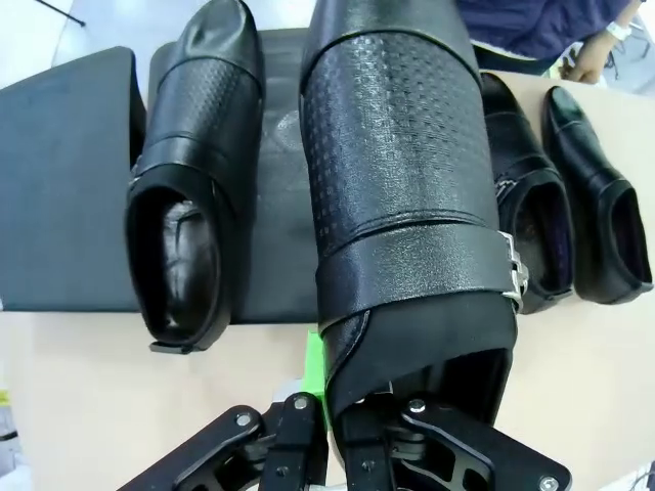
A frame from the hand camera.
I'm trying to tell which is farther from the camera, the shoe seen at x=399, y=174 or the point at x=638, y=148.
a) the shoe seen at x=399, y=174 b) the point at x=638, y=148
b

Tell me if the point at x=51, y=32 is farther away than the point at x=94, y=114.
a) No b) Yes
b

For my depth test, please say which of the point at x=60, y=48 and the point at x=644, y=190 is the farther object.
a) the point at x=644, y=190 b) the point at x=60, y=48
b

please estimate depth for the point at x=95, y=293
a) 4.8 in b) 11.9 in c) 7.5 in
b

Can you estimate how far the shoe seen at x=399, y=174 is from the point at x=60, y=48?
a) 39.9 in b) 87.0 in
b

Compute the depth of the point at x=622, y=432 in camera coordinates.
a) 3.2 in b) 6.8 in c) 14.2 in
c

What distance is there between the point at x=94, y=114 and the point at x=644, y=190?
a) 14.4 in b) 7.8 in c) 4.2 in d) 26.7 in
d

